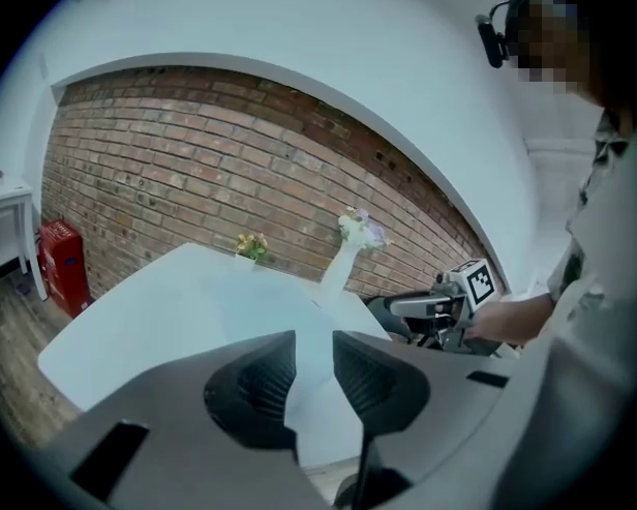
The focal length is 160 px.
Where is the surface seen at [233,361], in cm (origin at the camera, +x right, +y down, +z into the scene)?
(-3.7, 4.6, 5.5)

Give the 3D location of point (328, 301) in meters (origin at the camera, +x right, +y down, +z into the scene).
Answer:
(0.039, 0.182, 0.598)

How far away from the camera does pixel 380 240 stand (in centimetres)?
60.5

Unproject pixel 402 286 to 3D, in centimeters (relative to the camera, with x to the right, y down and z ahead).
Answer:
(50.5, 18.7, 86.8)

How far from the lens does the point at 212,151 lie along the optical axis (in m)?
0.454

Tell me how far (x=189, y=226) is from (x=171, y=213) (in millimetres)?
102

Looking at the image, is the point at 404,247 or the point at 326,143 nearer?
the point at 326,143

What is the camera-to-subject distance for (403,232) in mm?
746

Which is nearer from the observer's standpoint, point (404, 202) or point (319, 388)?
point (319, 388)

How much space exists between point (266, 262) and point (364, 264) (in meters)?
0.460

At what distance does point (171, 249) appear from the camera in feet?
1.708

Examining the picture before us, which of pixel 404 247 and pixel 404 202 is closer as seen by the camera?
pixel 404 202

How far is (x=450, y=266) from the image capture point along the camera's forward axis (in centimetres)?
93.8

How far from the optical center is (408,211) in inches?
28.15

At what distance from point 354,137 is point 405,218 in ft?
1.504

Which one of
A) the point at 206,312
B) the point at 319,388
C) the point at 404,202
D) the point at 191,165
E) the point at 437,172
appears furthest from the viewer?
the point at 404,202

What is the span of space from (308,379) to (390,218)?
70.8 cm

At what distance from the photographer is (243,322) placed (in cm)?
32.7

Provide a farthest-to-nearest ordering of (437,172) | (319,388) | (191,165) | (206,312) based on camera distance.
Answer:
(437,172), (191,165), (206,312), (319,388)

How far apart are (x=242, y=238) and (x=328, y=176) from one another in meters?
0.402

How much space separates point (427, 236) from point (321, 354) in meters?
0.844

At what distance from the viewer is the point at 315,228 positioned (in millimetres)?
638

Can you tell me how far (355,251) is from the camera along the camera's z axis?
59.1 centimetres
